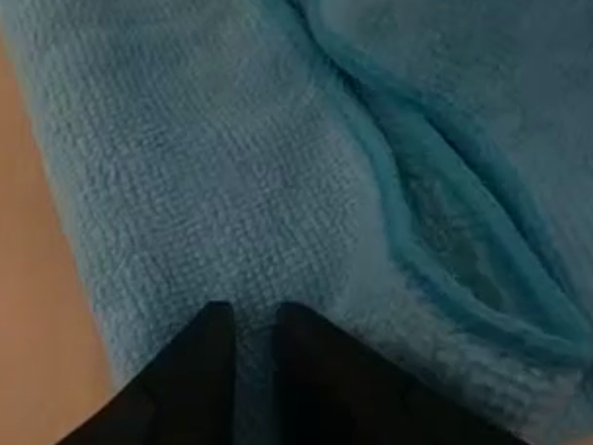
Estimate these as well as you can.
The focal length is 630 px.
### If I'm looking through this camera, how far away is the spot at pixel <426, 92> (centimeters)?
11.9 centimeters

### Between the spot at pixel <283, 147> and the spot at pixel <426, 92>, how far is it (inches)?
1.1 inches

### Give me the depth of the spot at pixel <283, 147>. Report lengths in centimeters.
12.3 centimeters

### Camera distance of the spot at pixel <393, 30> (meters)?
0.118 meters

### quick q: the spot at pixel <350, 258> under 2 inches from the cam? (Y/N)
N

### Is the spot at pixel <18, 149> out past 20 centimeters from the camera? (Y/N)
N

